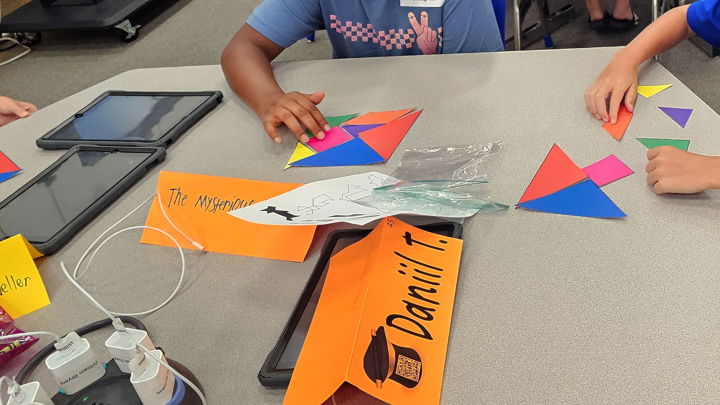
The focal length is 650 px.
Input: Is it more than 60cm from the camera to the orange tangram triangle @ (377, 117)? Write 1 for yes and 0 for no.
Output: 1
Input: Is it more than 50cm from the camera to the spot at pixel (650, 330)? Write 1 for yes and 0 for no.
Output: 1
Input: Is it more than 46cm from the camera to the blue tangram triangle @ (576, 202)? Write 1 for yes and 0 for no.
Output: 1
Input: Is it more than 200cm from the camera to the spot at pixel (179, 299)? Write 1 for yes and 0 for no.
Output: 0
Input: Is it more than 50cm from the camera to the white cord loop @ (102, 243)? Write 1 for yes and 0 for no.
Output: 1
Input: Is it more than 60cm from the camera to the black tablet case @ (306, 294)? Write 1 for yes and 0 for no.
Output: 1
